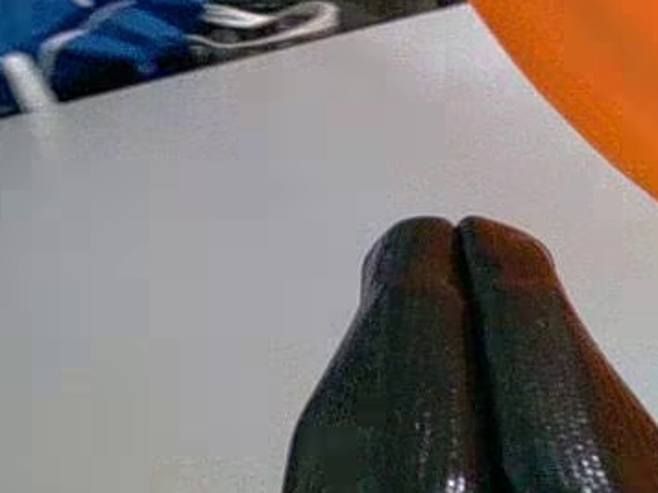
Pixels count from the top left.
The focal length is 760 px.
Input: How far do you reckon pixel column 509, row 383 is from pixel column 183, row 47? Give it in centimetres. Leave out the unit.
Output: 80.8
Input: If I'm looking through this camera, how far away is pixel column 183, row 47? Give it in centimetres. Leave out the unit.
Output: 82.0
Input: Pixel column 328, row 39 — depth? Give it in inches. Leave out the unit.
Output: 31.0
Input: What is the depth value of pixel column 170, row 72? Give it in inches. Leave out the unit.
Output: 32.0
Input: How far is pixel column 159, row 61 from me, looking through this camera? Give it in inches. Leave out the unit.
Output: 31.8
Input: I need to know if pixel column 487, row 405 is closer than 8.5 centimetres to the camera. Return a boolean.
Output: true
